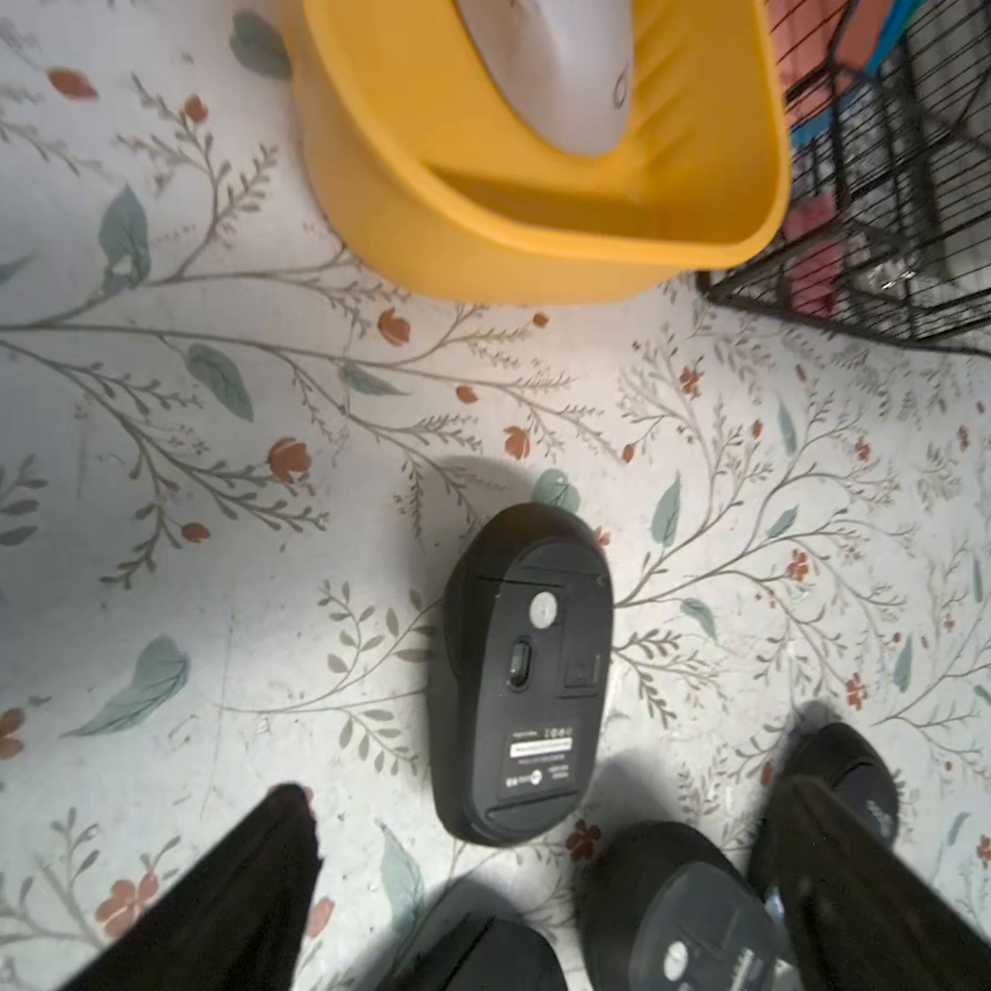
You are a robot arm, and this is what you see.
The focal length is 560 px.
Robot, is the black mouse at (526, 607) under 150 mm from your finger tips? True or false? true
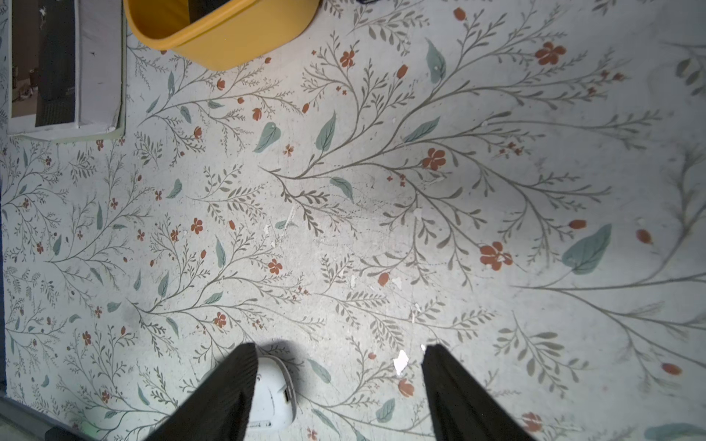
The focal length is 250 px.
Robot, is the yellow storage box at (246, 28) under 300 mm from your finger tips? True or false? true
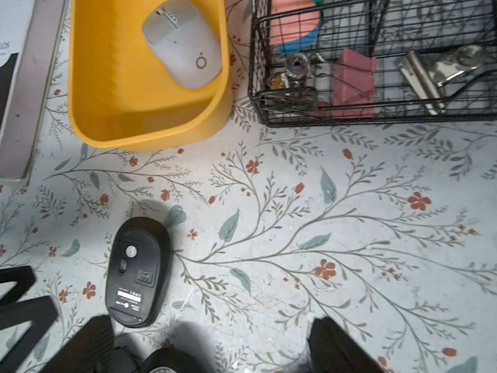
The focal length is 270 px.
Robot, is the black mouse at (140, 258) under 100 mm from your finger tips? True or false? false
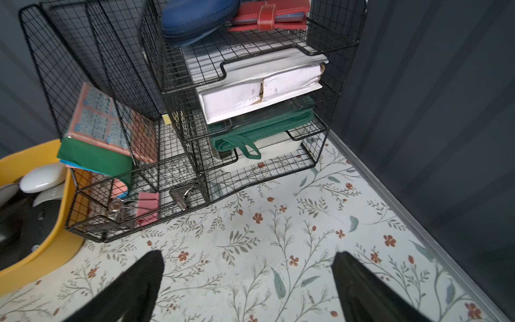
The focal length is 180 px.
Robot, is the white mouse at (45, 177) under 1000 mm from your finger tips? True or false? true
